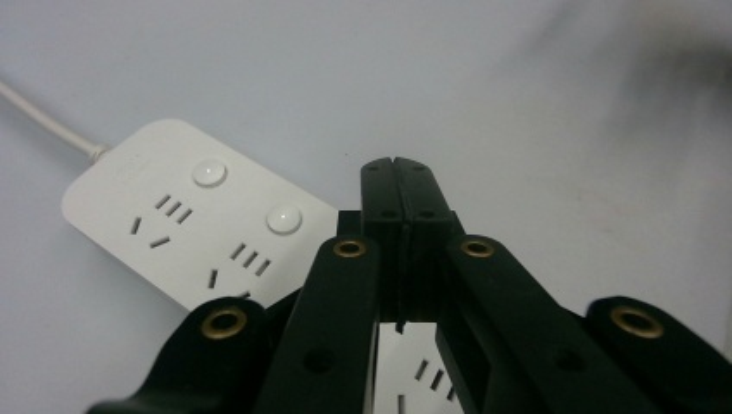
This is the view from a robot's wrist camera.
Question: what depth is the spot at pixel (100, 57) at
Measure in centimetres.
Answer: 24.7

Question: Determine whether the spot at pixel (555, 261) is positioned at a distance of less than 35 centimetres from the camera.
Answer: Yes.

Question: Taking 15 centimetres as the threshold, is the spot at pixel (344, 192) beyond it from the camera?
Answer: Yes.

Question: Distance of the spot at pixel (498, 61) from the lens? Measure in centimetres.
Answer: 27.2

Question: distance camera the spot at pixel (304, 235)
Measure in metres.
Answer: 0.157

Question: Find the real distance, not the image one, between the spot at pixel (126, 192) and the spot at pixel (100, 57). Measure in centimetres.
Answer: 14.5

